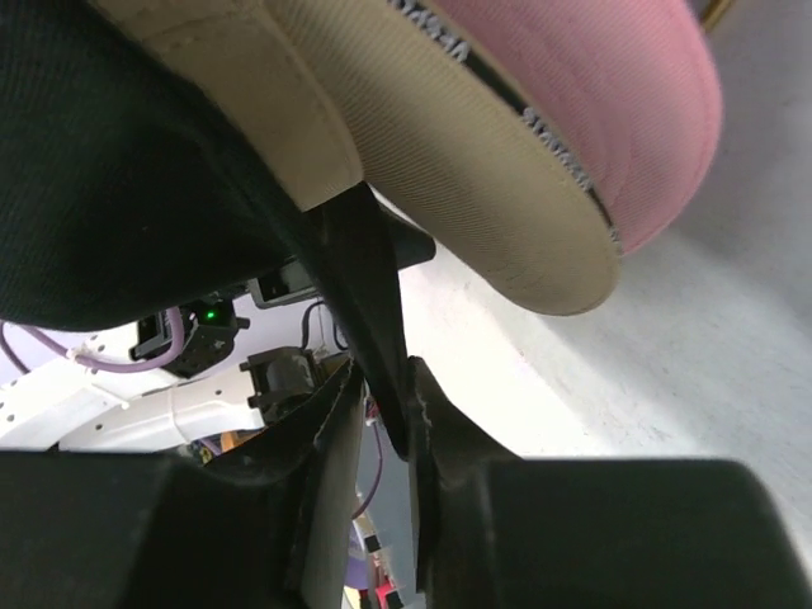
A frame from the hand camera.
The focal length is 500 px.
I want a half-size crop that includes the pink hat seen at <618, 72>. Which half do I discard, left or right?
left
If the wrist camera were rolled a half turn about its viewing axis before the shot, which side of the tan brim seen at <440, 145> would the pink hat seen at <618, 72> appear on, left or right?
left
